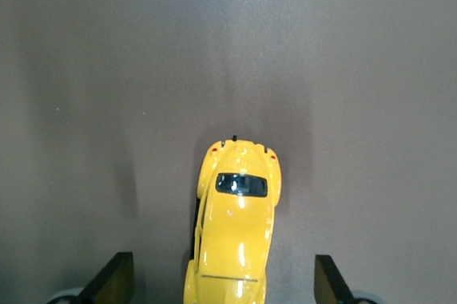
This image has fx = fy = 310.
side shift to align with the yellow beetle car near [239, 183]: right 0.7 centimeters
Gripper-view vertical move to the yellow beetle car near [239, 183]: up
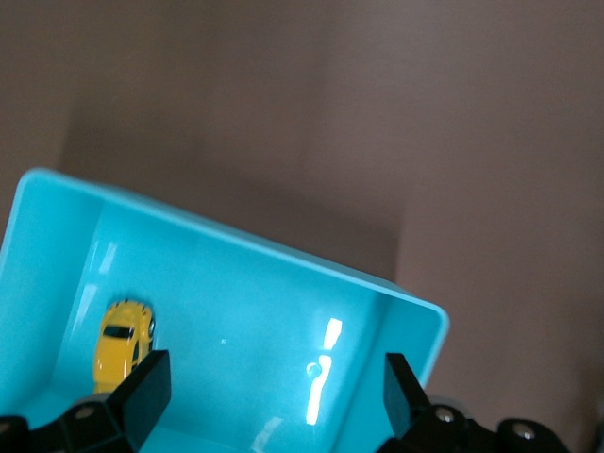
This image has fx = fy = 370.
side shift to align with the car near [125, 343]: left 14.6 centimeters
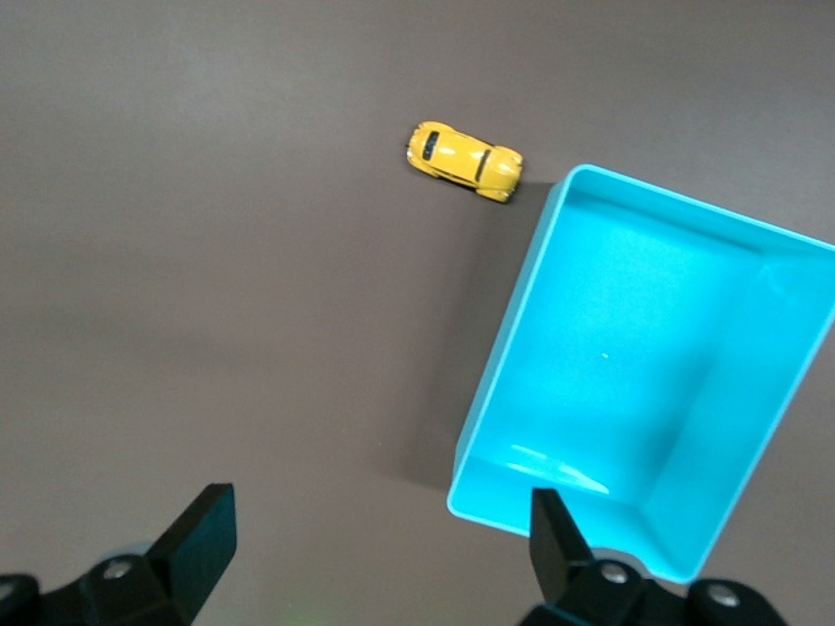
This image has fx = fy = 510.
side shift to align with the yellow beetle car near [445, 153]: right 3.6 centimeters
